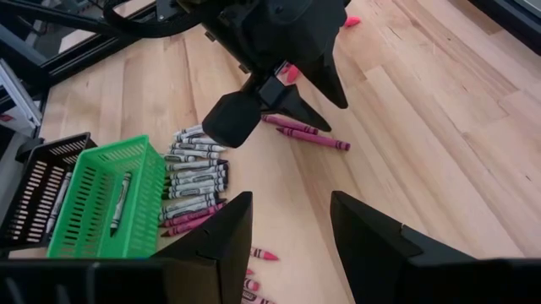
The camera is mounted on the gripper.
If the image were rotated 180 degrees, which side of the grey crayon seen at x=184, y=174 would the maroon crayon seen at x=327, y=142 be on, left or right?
Left
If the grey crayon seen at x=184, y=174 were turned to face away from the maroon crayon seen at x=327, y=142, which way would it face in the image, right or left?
Left
